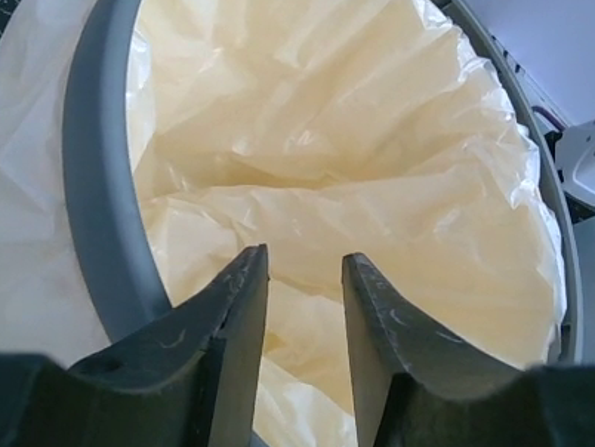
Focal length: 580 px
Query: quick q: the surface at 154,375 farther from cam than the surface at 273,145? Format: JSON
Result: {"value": false}
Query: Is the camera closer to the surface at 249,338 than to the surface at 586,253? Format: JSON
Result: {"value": true}
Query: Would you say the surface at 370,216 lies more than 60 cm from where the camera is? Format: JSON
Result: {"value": false}
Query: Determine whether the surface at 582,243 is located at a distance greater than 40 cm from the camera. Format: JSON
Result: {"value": true}
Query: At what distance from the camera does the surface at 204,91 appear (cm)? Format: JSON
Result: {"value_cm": 31.9}
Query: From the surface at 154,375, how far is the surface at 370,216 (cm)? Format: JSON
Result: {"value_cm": 27.1}
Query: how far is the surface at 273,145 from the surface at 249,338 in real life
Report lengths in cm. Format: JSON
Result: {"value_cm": 25.8}
